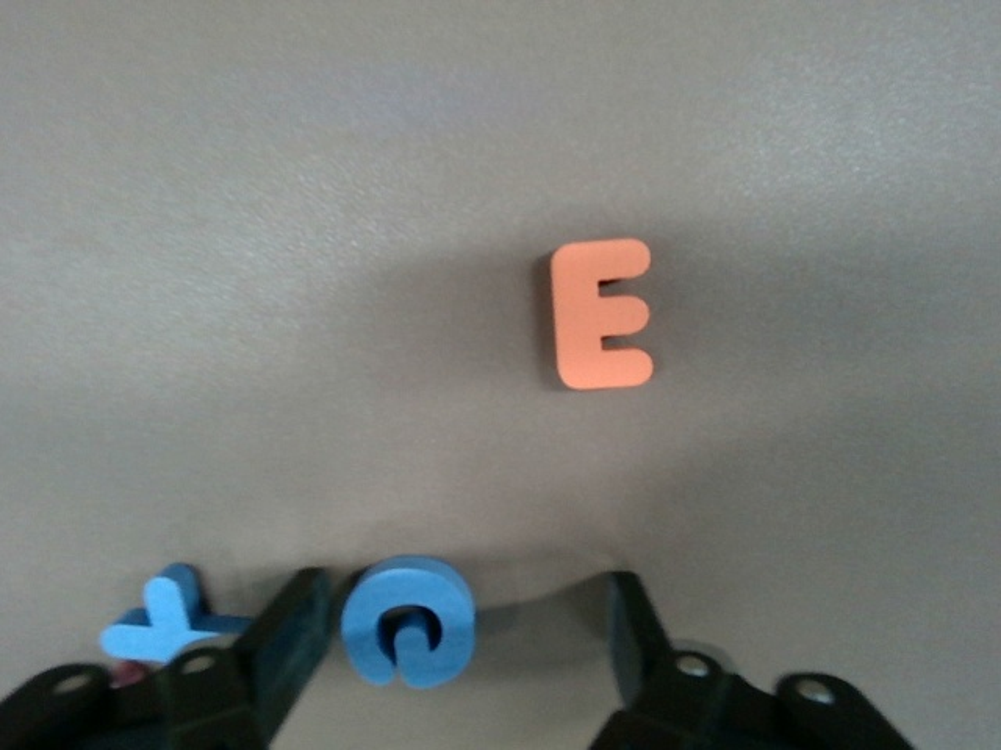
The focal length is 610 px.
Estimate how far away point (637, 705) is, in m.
0.10
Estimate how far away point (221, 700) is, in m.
0.10
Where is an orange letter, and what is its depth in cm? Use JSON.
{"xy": [601, 313], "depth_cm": 13.0}
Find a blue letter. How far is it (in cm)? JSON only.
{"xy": [407, 622], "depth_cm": 14.4}
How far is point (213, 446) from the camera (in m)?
0.14
